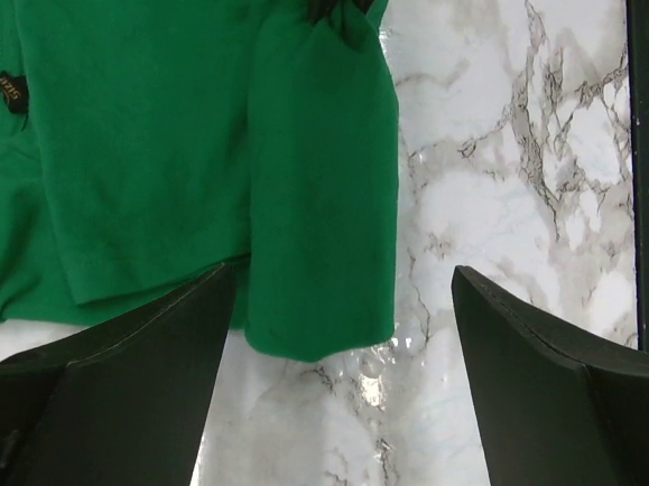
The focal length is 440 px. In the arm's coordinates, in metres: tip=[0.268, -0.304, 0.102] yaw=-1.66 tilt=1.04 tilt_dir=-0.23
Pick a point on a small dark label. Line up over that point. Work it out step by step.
Small dark label: pixel (14, 87)
Where the gripper would land: (332, 279)
Error right in the image ≈ -0.135 m
Error up in the image ≈ 0.084 m
Image right, in the arm's axes = (cos(yaw), sin(yaw)) = (cos(-1.66), sin(-1.66)) = (-0.089, -0.996)
Image up, in the arm's axes = (-sin(yaw), cos(yaw)) = (0.996, -0.089)
Move = error right · image right + error up · image up = -0.135 · (-0.089, -0.996) + 0.084 · (0.996, -0.089) = (0.096, 0.127) m
Goal = tip + move = (0.268, -0.304) + (0.096, 0.127) = (0.364, -0.177) m
Distance to move = √(0.096² + 0.127²) = 0.159 m
Already lined up (within 0.02 m)? 0.159 ≥ 0.02, so no
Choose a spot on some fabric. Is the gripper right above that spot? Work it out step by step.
Fabric: pixel (203, 130)
Where the gripper would land: (332, 279)
Error right in the image ≈ -0.056 m
Error up in the image ≈ 0.072 m
Image right, in the arm's axes = (cos(yaw), sin(yaw)) = (cos(-1.66), sin(-1.66)) = (-0.089, -0.996)
Image up, in the arm's axes = (-sin(yaw), cos(yaw)) = (0.996, -0.089)
Move = error right · image right + error up · image up = -0.056 · (-0.089, -0.996) + 0.072 · (0.996, -0.089) = (0.077, 0.049) m
Goal = tip + move = (0.268, -0.304) + (0.077, 0.049) = (0.345, -0.255) m
Distance to move = √(0.077² + 0.049²) = 0.091 m
Lined up (within 0.02 m)? 0.091 ≥ 0.02, so no
